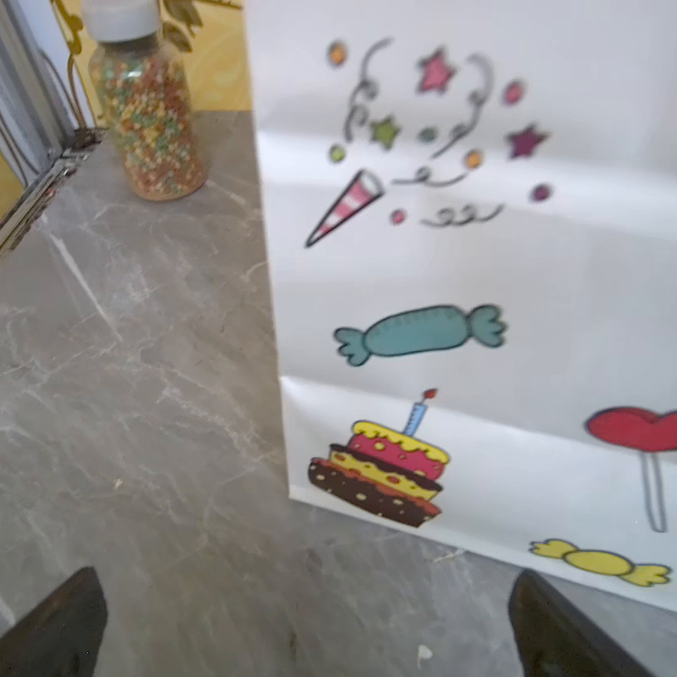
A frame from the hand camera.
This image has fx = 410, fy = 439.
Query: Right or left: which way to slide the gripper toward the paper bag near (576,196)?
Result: Right.
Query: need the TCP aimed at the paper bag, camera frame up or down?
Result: Up.
